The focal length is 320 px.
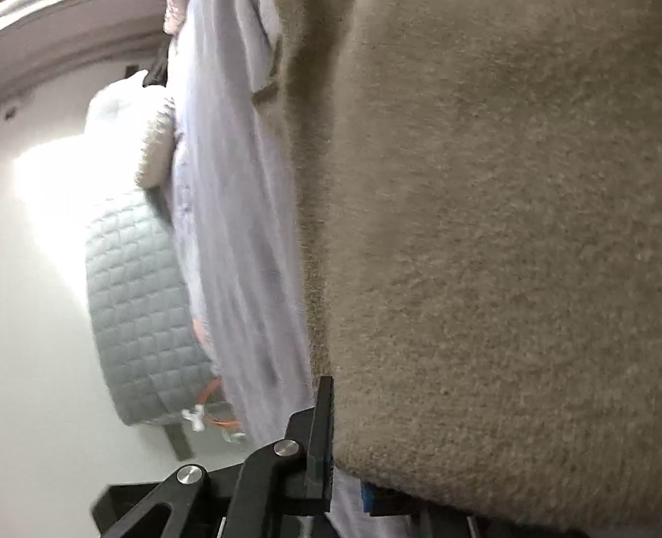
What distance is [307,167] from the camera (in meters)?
0.15

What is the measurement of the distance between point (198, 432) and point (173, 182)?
39.20 inches

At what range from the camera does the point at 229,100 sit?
0.24 metres

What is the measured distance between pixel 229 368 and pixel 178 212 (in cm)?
58.2

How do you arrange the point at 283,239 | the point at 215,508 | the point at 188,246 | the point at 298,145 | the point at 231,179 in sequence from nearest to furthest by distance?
the point at 215,508 → the point at 298,145 → the point at 283,239 → the point at 231,179 → the point at 188,246

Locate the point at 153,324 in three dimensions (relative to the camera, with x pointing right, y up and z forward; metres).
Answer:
(-0.642, -0.182, 0.994)

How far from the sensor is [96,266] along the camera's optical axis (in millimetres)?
973

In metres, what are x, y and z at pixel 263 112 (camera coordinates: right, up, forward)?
(-0.046, 0.108, 0.194)

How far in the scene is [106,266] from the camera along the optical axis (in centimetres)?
98.2

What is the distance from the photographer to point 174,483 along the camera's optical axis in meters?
0.06

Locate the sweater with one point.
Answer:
(529, 240)

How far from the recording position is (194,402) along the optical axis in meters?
1.00

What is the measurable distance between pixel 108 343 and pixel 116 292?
196 millimetres

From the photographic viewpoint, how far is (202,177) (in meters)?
0.45

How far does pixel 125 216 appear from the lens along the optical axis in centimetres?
102.6

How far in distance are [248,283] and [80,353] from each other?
1.27 meters

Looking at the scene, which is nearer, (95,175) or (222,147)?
(222,147)

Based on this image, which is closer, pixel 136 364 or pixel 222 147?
pixel 222 147

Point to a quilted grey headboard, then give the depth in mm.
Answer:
[137, 306], 989 mm
